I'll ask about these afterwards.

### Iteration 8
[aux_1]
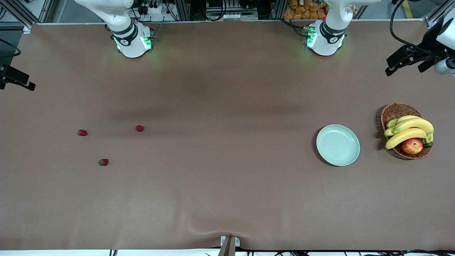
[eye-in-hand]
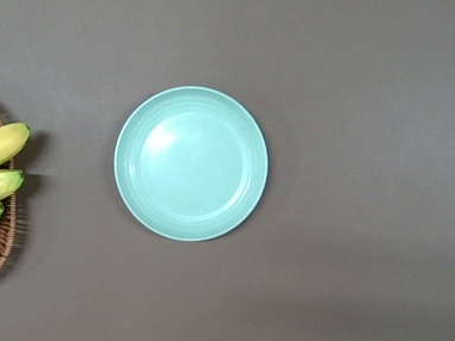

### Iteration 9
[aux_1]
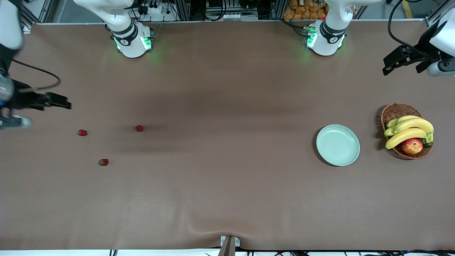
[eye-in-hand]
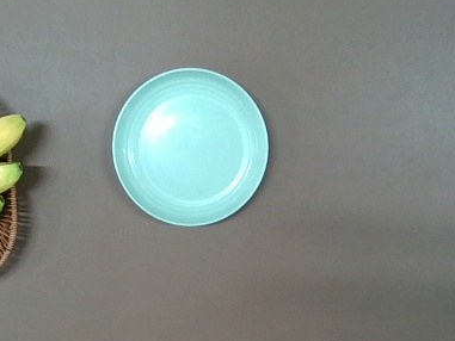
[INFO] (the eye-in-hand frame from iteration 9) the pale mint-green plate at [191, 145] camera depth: 0.607 metres
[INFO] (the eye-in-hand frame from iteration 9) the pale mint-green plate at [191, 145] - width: 0.199 metres
